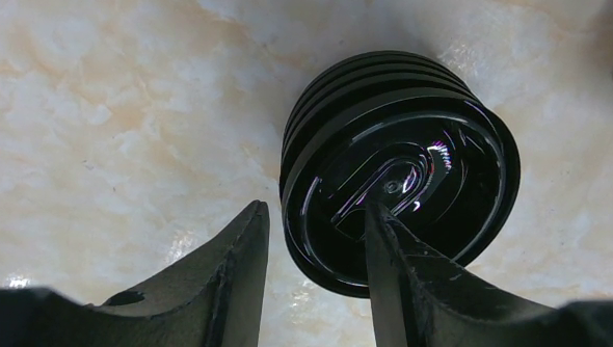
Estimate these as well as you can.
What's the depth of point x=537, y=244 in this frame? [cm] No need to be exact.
26
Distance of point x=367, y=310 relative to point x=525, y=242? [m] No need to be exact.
0.10
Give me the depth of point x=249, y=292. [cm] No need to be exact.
11
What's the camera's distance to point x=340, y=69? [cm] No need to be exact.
18
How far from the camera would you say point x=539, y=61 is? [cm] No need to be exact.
20
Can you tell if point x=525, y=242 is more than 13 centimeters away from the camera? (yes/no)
yes
